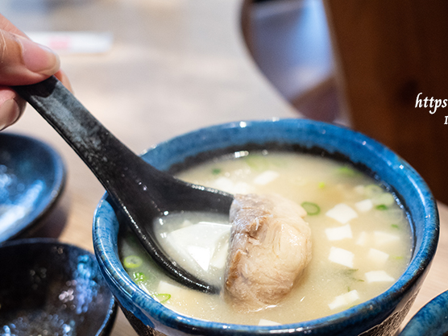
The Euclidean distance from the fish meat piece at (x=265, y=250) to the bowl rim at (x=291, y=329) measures 2.0 in.
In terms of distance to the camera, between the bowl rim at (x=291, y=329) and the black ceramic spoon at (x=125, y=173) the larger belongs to the black ceramic spoon.
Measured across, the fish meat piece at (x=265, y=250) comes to 1.1 in.
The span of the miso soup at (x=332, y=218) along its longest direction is 4.4 in.
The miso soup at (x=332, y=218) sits 11.4 in from the camera.
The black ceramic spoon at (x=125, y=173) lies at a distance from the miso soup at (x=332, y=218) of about 3.3 in.
